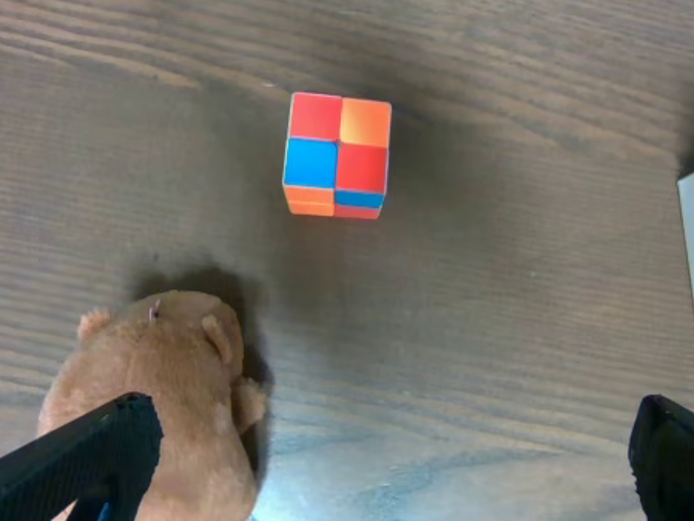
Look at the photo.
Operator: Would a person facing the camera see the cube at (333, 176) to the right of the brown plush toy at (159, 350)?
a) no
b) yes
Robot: a
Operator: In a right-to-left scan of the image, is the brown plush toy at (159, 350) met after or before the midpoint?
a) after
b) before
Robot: a
